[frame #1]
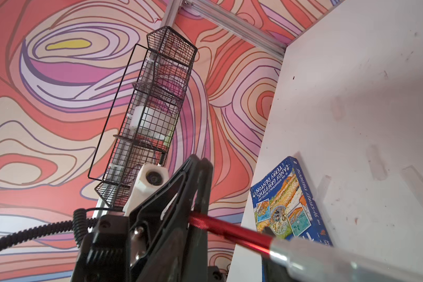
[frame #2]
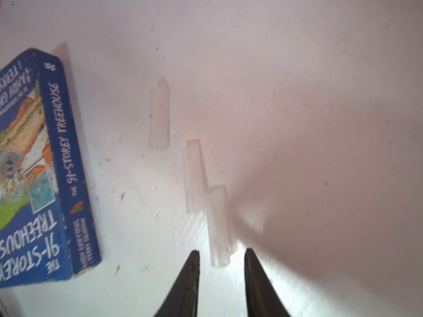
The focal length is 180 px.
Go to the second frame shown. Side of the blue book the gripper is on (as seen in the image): right
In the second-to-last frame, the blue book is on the right.
